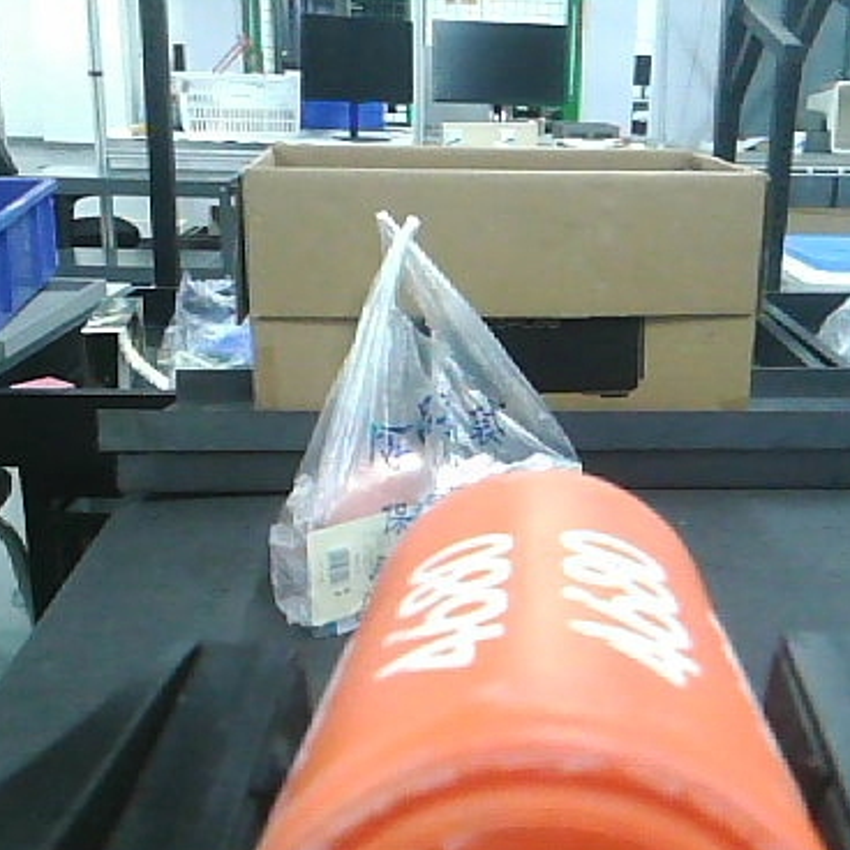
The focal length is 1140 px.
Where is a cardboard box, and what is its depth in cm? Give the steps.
Location: (557, 234)
Edges: (248, 277), (756, 277)
Size in the image = 756 - 248 = 508 px
Physical size ≈ 43.4 cm
Distance from the camera = focal length × physical size / size in the image = 1140 × 43.4 / 508 = 97.4 cm
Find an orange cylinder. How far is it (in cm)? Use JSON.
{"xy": [541, 795], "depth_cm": 7.9}
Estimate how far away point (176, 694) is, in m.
0.09
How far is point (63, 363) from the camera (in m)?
1.53
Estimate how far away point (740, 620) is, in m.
0.80
